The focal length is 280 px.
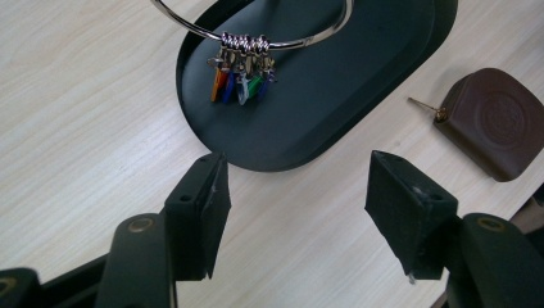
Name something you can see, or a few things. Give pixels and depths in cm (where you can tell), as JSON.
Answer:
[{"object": "ring", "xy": [261, 44]}, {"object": "tray floor", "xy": [332, 82], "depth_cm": 27.2}]

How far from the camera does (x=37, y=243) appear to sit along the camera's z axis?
223 millimetres

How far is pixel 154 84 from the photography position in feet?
0.801

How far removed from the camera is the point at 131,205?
237 mm

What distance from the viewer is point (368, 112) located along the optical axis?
0.278m

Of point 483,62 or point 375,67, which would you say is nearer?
point 375,67

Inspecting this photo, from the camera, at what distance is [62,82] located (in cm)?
23.1

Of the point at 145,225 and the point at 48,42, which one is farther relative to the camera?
the point at 48,42

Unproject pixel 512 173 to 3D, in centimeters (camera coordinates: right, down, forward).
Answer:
(24.5, 2.1, 27.9)

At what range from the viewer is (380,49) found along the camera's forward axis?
28.2 cm

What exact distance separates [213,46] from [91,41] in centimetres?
10.3

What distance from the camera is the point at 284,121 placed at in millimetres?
263

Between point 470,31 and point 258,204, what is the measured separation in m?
0.300

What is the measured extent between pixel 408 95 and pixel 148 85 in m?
0.256

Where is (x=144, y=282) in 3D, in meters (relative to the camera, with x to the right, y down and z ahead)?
(-0.023, 0.023, 0.050)

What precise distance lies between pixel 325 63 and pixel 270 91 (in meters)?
0.063

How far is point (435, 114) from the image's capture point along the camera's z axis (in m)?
0.290

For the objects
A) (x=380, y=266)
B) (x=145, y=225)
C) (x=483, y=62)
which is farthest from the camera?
(x=483, y=62)
